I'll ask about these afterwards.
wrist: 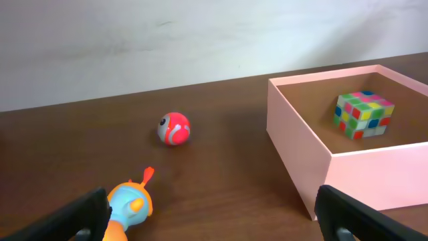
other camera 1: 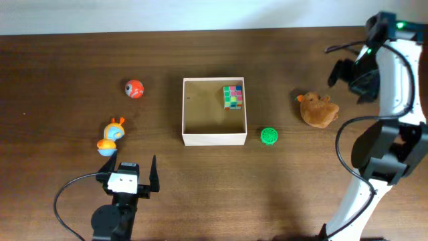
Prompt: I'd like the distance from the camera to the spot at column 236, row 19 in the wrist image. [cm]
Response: Roughly 55cm

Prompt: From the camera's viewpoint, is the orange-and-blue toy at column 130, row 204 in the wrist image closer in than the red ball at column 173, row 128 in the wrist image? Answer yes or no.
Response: Yes

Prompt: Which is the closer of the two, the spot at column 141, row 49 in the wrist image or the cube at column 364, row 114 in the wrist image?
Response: The cube at column 364, row 114 in the wrist image

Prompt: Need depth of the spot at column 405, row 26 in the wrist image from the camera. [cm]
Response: Roughly 61cm

